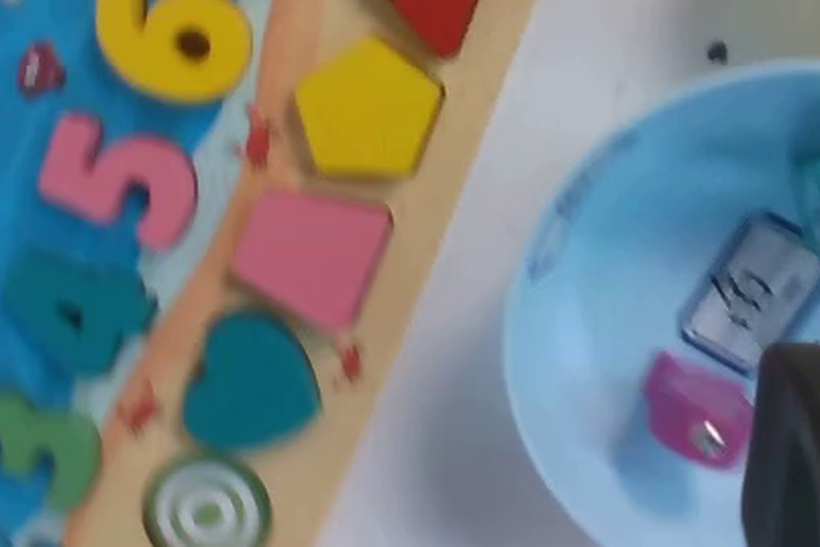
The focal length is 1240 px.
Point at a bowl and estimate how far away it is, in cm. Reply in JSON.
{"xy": [631, 235], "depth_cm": 30.4}
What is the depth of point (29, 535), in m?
0.340
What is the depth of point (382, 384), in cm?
32.3
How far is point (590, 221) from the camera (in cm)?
30.1
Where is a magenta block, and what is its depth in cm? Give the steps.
Position in the image: (694, 407)
Endpoints: (681, 455), (711, 372)
Size in the image = sqrt((711 - 681)^2 + (455 - 372)^2) = 88 px
Physical size ≈ 2.2 cm
Depth = focal length * physical size / size in the image = 1240 * 2.2 / 88 = 31.0 cm
